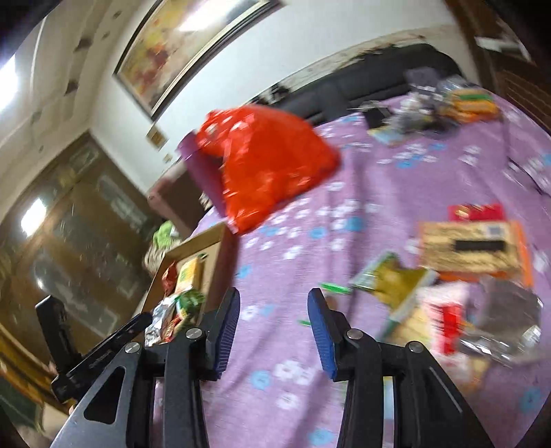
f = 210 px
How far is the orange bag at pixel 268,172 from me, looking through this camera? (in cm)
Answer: 36.5 cm
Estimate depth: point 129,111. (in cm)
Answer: 188.4 cm
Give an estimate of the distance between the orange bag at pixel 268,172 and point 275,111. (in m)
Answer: 0.145 m
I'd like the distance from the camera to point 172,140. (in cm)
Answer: 214.9 cm
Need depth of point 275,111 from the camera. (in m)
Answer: 0.381 m
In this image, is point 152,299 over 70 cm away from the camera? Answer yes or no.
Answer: no
